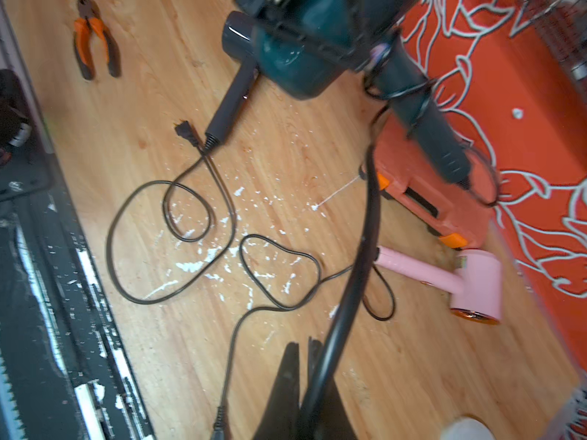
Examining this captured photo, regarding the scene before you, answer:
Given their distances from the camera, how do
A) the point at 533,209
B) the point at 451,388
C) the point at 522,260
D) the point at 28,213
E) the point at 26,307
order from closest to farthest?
the point at 26,307, the point at 28,213, the point at 451,388, the point at 533,209, the point at 522,260

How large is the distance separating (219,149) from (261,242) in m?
0.176

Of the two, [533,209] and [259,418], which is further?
[533,209]

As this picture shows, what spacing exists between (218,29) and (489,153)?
2.069 feet

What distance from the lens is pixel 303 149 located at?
486 millimetres

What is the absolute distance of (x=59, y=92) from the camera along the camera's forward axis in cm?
42.0

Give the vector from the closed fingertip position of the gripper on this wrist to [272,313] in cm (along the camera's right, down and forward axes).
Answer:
(-3.8, 9.2, 30.9)

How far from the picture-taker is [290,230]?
0.443 metres

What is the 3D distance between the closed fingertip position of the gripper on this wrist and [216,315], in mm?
329

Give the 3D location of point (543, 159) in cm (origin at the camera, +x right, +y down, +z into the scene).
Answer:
(47.2, -10.6, 43.9)

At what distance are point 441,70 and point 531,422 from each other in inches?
26.99

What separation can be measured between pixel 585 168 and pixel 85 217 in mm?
813

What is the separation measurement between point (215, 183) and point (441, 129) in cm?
34.7

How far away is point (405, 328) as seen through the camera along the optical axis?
44.3 centimetres

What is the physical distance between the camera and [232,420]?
36.2 cm

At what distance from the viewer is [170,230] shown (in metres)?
0.396

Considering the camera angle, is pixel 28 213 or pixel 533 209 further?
pixel 533 209

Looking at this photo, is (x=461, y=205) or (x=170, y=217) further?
(x=461, y=205)

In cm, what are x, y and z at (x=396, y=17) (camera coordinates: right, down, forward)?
(7.1, -13.0, 16.3)

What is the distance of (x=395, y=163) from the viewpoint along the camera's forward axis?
455 millimetres

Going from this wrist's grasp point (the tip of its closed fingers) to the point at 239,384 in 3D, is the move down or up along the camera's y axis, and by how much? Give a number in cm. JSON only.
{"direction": "down", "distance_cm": 17.7}

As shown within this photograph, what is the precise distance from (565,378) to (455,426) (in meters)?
0.288

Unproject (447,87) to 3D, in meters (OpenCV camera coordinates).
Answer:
(0.354, -0.283, 0.541)

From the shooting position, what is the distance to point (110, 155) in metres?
0.412

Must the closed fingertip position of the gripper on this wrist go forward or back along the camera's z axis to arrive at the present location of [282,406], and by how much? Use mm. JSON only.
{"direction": "back", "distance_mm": 31}

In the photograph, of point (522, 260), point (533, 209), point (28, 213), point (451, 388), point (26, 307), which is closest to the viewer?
point (26, 307)

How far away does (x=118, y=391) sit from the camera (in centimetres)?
34.5
